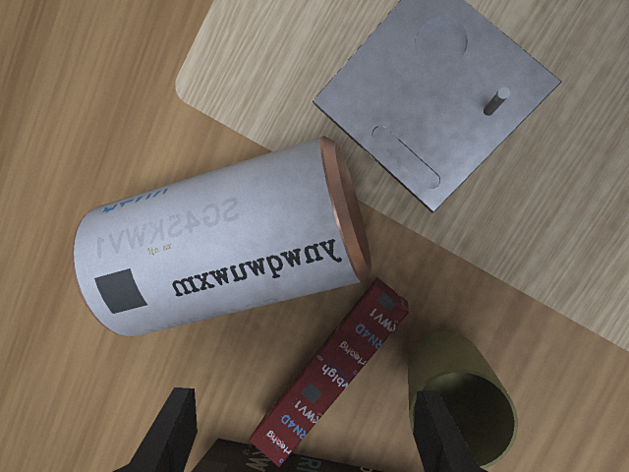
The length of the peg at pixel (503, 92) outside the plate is 3 centimetres.
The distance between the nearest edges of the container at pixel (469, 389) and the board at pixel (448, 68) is 6 centimetres.
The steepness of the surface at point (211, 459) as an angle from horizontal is 90°.
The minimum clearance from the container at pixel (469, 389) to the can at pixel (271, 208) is 4 centimetres.
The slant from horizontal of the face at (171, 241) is 6°.
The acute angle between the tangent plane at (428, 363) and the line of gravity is 0°.
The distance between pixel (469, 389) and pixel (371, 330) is 6 centimetres.
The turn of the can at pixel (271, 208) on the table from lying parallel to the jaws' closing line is 16°.
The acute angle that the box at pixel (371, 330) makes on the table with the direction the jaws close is 53°.
